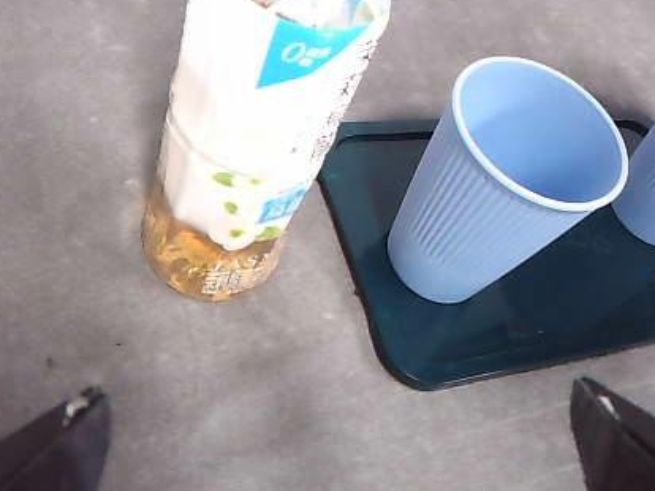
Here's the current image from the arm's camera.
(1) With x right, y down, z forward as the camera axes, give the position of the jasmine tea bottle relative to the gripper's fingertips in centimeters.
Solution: [-2.4, -7.4, 9.9]
